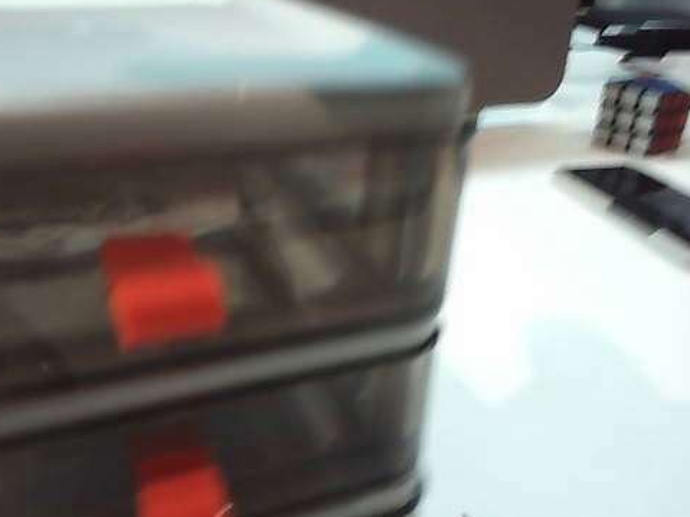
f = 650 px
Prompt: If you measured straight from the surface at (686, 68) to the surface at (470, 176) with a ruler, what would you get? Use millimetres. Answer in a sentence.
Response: The segment joining the surface at (686, 68) and the surface at (470, 176) has a length of 257 mm.

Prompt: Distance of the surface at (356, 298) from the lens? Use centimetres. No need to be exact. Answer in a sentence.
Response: Along the camera's viewing axis, the surface at (356, 298) is 12 cm out.

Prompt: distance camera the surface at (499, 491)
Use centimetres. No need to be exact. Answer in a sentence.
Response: From where the picture was taken, the surface at (499, 491) is about 23 cm away.

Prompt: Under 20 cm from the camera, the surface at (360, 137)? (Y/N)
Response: Y.

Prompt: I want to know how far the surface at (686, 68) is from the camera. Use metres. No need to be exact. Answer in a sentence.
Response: Along the camera's viewing axis, the surface at (686, 68) is 0.63 m out.

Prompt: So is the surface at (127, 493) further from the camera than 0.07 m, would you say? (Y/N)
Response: Y.

